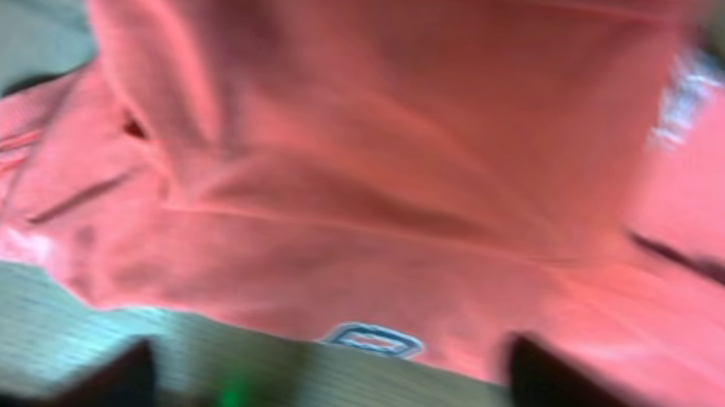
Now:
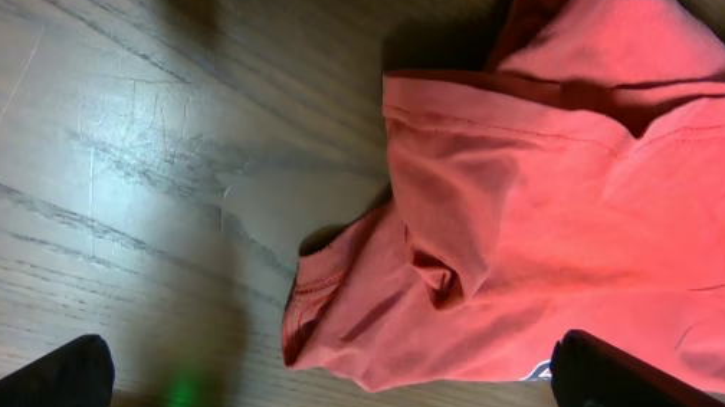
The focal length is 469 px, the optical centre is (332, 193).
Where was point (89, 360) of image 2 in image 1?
on the gripper
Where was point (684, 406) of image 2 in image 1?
on the gripper
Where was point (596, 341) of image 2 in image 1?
on the gripper
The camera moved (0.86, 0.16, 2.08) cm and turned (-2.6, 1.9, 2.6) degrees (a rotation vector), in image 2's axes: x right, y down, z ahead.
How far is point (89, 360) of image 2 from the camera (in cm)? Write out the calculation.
Match in image 1: it moves with the camera, so can't triangulate
Depth by eye ≈ 8.8 cm
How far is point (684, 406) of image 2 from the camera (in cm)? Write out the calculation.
Match in image 1: it moves with the camera, so can't triangulate
Depth by eye ≈ 6.3 cm
